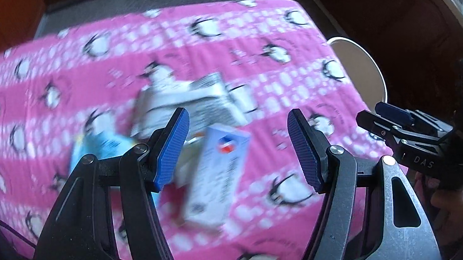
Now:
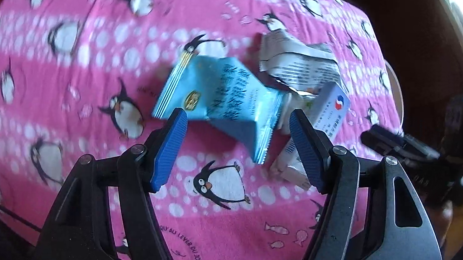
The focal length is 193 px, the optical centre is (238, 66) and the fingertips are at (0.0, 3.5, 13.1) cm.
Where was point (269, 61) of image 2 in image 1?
[142, 122]
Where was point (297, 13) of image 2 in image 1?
[186, 46]
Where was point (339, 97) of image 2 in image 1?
[224, 138]
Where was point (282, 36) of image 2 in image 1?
[150, 91]
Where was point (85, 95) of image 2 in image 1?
[40, 179]
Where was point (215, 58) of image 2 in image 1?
[94, 136]
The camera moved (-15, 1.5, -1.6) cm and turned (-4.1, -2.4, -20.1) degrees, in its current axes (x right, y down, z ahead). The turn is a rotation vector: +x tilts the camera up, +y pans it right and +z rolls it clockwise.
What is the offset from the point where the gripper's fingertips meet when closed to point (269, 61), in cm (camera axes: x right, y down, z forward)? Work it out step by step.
In image 1: (142, 122)
Lens distortion: too large to triangulate
Depth by eye ~ 21.5 cm
Right of the camera = (x - centre x) * depth / focal length = (269 - 238) * 21.5 / 193 = 3.5 cm
Down from the camera = (y - centre y) * depth / focal length = (61 - 66) * 21.5 / 193 = -0.6 cm
Offset = (right, down, depth) - fingertips = (3.5, -0.6, 21.5) - (0.0, 3.5, 13.1) = (3.5, -4.1, 8.4) cm
Between the fingers? no
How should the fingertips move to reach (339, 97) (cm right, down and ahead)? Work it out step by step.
In image 1: (224, 138)
Lens distortion: too large to triangulate
Depth by eye ~ 20.4 cm
Right of the camera ~ 12.0 cm
Down from the camera ~ 3.6 cm
Offset = (right, down, depth) - fingertips = (12.0, 3.6, 20.4) - (0.0, 3.5, 13.1) = (12.0, 0.1, 7.3) cm
Between the fingers? no
